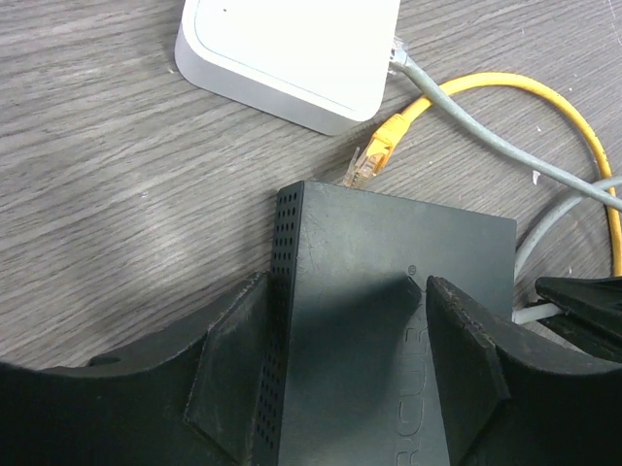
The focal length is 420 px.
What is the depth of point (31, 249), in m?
0.117
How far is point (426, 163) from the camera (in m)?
0.195
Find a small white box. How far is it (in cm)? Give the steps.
Pixel: (286, 55)
Endpoints: (178, 67), (387, 67)
Size in pixels = 387 − 178 = 209 px
Actual size ≈ 7.1 cm
Distance = focal length × actual size ÷ size in pixels = 420 × 7.1 ÷ 209 = 14.3 cm
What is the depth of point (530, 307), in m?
0.212
